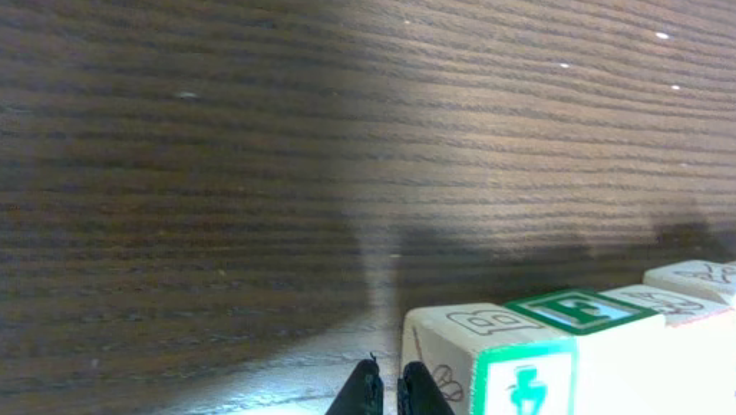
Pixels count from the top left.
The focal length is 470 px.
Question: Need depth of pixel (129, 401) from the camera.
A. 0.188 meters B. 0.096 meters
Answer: B. 0.096 meters

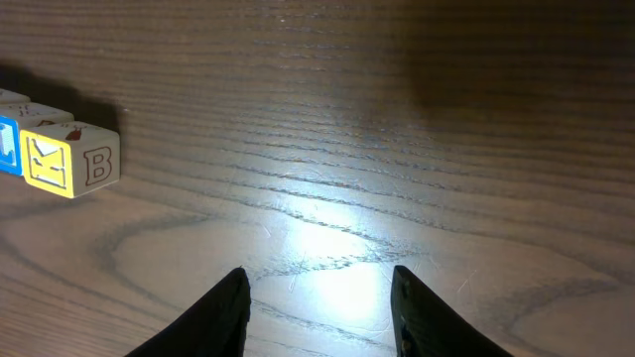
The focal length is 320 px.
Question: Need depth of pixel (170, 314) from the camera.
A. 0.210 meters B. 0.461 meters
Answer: A. 0.210 meters

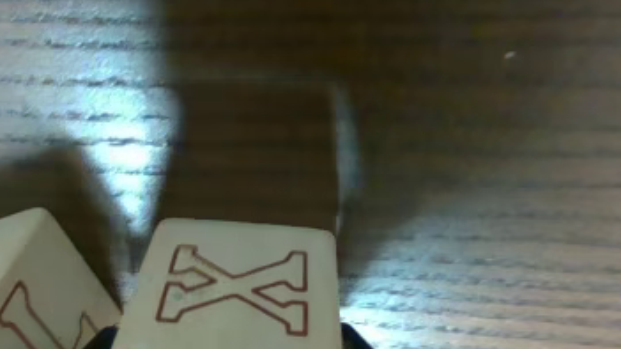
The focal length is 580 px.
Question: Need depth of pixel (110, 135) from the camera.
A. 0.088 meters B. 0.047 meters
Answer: A. 0.088 meters

